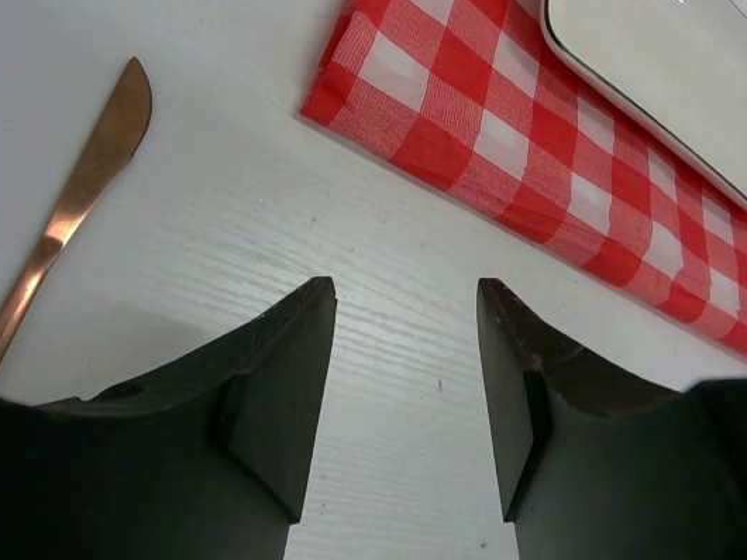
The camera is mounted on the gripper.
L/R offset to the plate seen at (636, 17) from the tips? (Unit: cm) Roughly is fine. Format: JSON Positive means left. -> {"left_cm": -15}
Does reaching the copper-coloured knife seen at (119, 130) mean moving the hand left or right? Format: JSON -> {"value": "left"}
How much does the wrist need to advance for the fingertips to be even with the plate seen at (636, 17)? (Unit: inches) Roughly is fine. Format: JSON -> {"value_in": 11}
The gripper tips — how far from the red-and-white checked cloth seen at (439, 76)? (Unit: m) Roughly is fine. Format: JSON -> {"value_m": 0.14}
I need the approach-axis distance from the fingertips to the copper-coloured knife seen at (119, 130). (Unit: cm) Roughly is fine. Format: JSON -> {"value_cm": 7}
